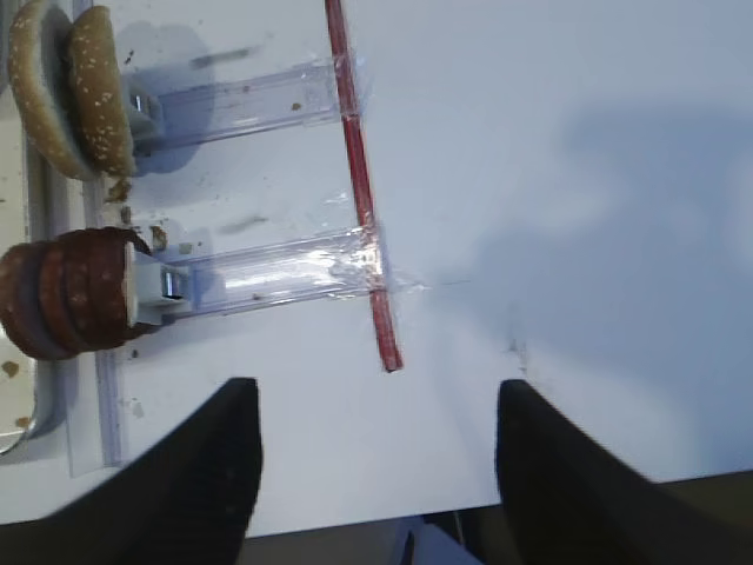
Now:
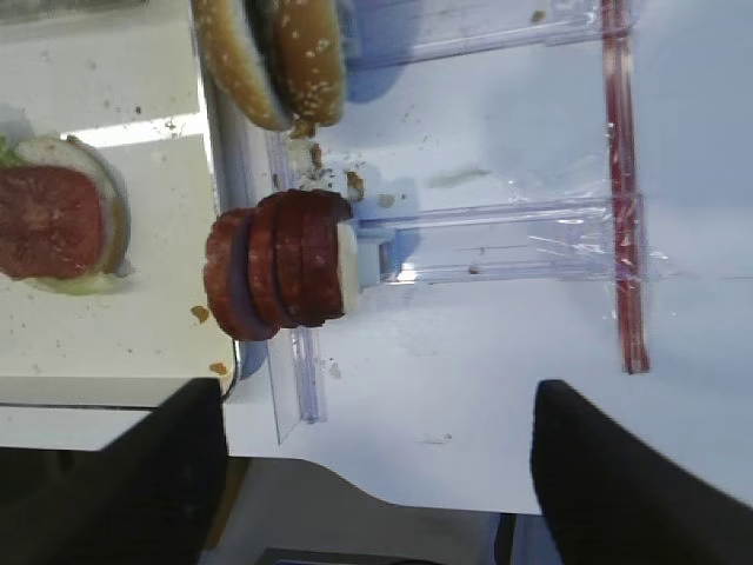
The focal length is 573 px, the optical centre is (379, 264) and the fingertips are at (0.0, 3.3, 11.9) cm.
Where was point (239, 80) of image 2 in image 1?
[39, 123]
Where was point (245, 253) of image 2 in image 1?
[37, 269]
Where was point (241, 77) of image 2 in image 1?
[40, 119]
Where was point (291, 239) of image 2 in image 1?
[80, 257]
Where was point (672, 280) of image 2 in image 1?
[412, 290]
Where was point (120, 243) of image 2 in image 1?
out of view
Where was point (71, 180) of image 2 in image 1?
out of view
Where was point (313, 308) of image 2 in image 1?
[101, 323]
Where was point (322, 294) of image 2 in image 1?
[108, 307]
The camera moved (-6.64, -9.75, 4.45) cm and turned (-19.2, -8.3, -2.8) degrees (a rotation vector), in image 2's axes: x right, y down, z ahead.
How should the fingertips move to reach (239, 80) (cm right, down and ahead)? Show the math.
Match in image 1: (39, 123)
Lens distortion: small
With the camera's turn undone = (39, 123) rotated by (19.2, 8.3, 2.8) degrees = (114, -104)
Disparity in y = -104 - 80 = -184 px
Pixels from centre = -104 - 264 = -368 px
Depth = (focal length * move down - pixels from centre * move ahead) / disparity = (573 * (-9.75) - (-368) * 4.45) / (-184) = (-5586.75 - (-1637.6)) / (-184) = -3949.15 / (-184) = 21.5 cm
Right of the camera = (x - centre x) * depth / focal length = (239 - 379) * 21.5 / 573 = -5.3 cm
Down from the camera = (y - centre y) * depth / focal length = (80 - 264) * 21.5 / 573 = -6.9 cm
Offset = (right, down, depth) - fingertips = (-5.3, -6.9, 21.5) - (0.0, 3.3, 11.9) = (-5.3, -10.2, 9.6) cm
Between the fingers? no
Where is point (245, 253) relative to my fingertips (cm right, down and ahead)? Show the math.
Match in image 1: (37, 269)
Lens distortion: small
With the camera's turn undone = (37, 269) rotated by (19.2, 8.3, 2.8) degrees = (131, 62)
Disparity in y = 62 - 253 = -191 px
Pixels from centre = 62 - 264 = -202 px
Depth = (focal length * move down - pixels from centre * move ahead) / disparity = (573 * (-9.75) - (-202) * 4.45) / (-191) = (-5586.75 - (-898.9)) / (-191) = -4687.85 / (-191) = 24.5 cm
Right of the camera = (x - centre x) * depth / focal length = (245 - 379) * 24.5 / 573 = -5.7 cm
Down from the camera = (y - centre y) * depth / focal length = (253 - 264) * 24.5 / 573 = -0.5 cm
Offset = (right, down, depth) - fingertips = (-5.7, -0.5, 24.5) - (0.0, 3.3, 11.9) = (-5.7, -3.8, 12.6) cm
Between the fingers? no
